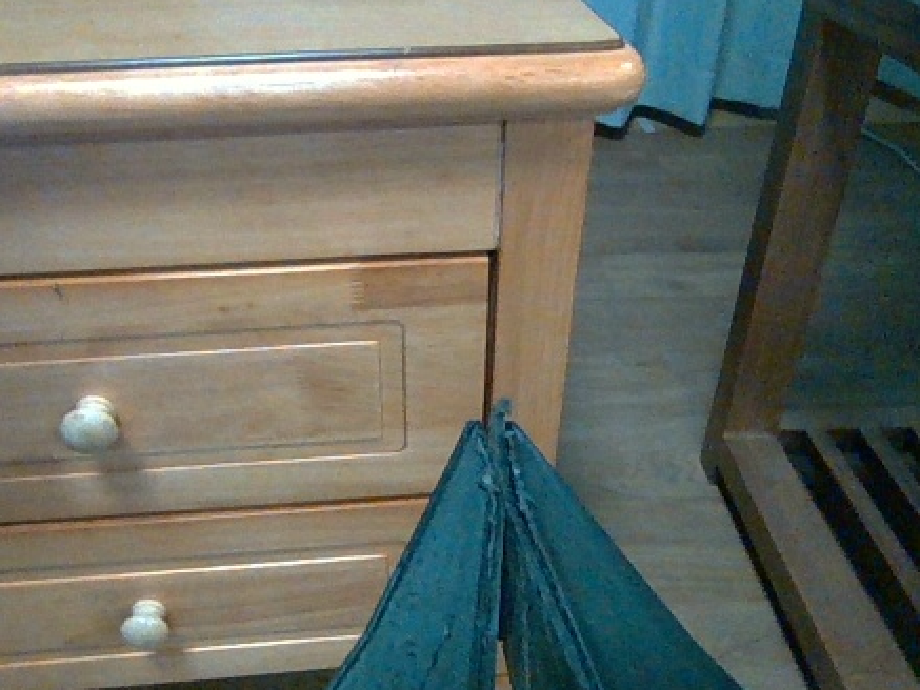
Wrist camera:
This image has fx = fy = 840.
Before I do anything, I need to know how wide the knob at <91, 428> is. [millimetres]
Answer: 26mm
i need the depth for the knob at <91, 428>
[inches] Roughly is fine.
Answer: 15in
